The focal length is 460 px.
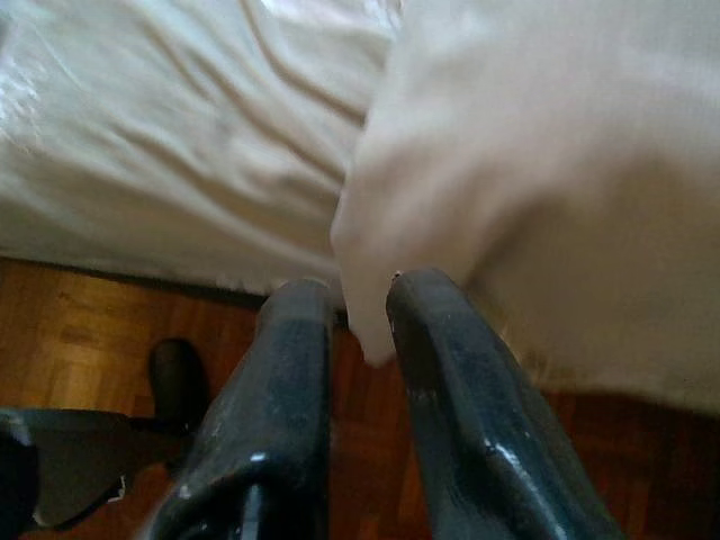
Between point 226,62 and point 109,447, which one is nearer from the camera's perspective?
point 226,62

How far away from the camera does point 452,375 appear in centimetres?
6.3

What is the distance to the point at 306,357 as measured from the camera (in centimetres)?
6.5

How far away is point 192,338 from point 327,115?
1.865 ft

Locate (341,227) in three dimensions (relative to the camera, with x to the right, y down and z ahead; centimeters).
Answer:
(-0.9, -1.7, 21.4)

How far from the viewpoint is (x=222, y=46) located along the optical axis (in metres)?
0.252

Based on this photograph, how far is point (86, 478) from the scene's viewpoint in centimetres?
42.0

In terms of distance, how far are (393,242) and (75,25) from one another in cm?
21.8

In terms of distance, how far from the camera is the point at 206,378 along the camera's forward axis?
0.717 m

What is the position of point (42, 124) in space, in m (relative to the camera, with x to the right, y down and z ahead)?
(-0.177, -0.078, 0.250)

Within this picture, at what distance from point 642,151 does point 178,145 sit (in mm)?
222

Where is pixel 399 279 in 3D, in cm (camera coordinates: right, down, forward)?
(0.9, 0.3, 9.7)

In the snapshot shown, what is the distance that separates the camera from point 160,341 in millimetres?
711

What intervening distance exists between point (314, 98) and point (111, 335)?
0.627 m

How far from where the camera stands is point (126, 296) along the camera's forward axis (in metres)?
0.716

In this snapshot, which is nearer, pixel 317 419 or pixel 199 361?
pixel 317 419

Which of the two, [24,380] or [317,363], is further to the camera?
[24,380]

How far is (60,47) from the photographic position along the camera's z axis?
249 millimetres

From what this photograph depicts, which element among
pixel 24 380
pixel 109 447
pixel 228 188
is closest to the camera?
pixel 228 188

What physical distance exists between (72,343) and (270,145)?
64.9 centimetres

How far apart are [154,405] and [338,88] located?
0.627 metres

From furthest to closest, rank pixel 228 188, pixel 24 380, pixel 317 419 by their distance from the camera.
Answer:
1. pixel 24 380
2. pixel 228 188
3. pixel 317 419

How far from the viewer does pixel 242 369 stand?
0.213 ft
